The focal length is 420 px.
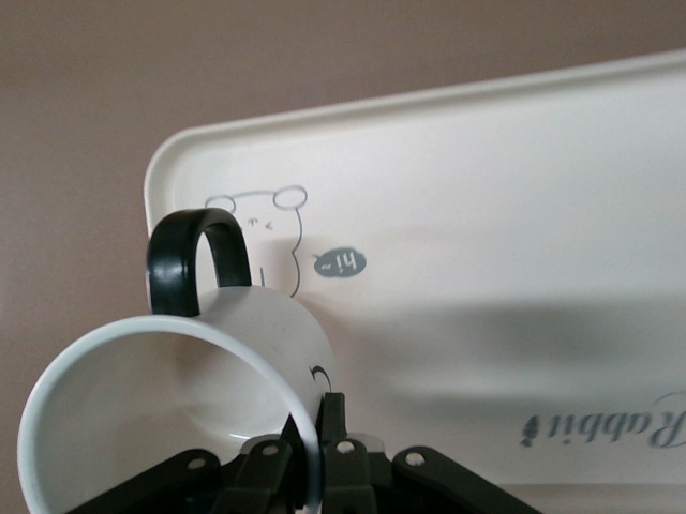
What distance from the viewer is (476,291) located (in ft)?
0.703

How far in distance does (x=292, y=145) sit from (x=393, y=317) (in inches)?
4.24

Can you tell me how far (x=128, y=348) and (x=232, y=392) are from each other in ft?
0.183

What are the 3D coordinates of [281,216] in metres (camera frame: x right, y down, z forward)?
(-0.036, -0.025, 0.228)

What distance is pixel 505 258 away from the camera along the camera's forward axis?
21.1cm

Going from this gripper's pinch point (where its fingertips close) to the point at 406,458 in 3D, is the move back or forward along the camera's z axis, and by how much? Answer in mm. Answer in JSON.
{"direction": "back", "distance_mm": 54}

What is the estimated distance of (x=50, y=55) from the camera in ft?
0.814

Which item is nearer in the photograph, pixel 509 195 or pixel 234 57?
pixel 509 195

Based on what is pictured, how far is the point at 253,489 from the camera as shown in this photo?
0.306 feet

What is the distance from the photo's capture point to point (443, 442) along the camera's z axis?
0.221 meters

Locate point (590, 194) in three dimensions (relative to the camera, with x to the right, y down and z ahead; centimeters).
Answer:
(12.0, -3.3, 20.3)

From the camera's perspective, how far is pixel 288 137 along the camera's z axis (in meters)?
0.225

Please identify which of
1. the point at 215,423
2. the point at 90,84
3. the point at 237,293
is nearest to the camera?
the point at 237,293

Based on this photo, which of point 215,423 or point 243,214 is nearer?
point 215,423

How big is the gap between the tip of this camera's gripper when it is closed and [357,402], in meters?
0.066

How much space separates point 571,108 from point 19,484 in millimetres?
394

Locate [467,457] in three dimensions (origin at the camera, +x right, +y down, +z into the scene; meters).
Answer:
(0.065, 0.104, 0.220)

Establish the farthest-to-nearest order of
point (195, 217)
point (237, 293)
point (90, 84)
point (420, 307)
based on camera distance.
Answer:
point (90, 84) → point (420, 307) → point (237, 293) → point (195, 217)

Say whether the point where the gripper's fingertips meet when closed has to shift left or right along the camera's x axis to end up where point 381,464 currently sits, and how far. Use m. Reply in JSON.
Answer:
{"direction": "right", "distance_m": 0.020}

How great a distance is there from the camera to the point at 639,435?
20.6 centimetres

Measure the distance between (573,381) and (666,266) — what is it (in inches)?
2.82

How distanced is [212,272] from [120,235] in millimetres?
69

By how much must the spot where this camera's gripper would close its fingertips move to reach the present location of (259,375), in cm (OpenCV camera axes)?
(-2.9, -1.1, 2.3)

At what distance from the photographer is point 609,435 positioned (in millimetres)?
208

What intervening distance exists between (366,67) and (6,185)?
9.16 inches

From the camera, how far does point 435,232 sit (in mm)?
216

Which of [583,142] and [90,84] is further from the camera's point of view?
[90,84]
